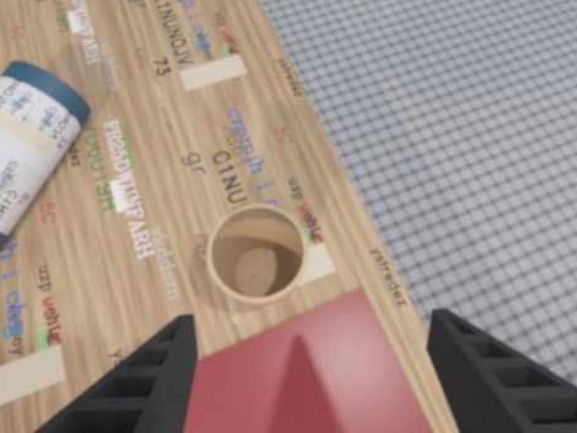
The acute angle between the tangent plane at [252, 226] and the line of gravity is 6 deg.
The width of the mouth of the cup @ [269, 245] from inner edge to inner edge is 4.9 cm.
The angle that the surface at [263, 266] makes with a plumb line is 90 deg.
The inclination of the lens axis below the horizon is 70 deg.
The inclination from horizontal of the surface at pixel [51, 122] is 64 deg.
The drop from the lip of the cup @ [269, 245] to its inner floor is 5.7 cm.
